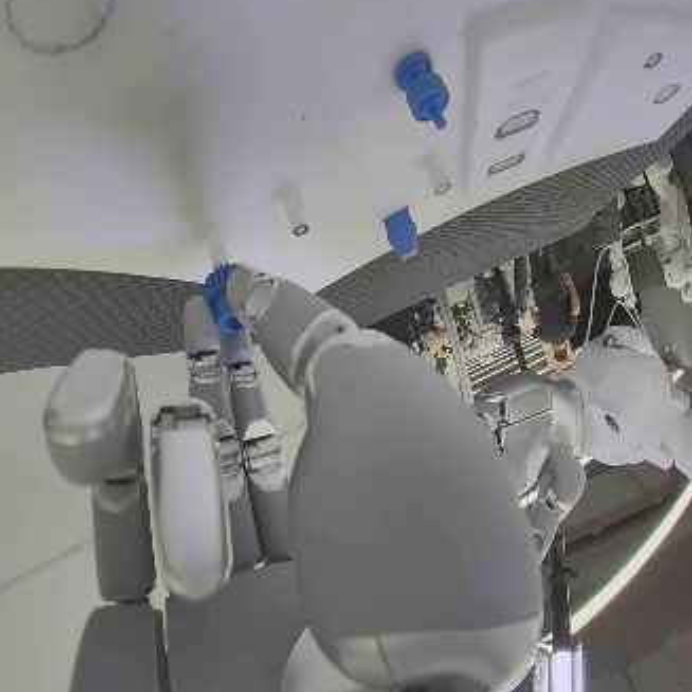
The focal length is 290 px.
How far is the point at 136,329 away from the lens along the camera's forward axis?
0.591 feet

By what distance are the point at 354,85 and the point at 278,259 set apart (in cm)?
11.5

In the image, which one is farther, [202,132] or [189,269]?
[189,269]

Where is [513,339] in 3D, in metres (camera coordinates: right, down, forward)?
(0.438, -0.023, 0.690)

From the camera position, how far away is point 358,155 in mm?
124

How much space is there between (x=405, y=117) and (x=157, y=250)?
121mm

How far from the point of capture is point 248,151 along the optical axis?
0.308 feet

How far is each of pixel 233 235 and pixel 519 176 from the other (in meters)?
0.201

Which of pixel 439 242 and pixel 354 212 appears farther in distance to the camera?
pixel 439 242

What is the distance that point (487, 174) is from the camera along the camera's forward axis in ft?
0.542

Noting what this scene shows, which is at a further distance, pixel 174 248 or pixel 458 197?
pixel 458 197

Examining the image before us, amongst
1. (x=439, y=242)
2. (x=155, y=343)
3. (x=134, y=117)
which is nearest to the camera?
(x=134, y=117)

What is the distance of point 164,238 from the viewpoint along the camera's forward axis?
0.110m

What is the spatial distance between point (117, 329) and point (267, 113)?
16.6 centimetres

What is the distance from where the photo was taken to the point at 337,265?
0.803 ft

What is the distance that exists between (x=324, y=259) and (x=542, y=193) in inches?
9.16

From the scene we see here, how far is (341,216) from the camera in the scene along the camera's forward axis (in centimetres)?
17.2

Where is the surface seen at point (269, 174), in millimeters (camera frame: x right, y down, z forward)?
(-30, -58, 111)

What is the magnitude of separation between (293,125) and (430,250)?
249mm

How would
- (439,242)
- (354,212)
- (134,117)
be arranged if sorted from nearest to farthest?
(134,117)
(354,212)
(439,242)

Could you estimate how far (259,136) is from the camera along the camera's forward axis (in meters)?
0.090

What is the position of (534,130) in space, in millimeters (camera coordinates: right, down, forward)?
(105, -97, 127)

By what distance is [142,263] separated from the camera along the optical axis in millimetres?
116
